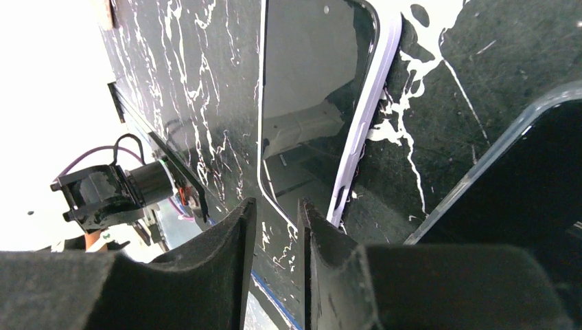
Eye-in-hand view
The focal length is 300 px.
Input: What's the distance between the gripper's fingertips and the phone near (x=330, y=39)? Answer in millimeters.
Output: 81 millimetres.
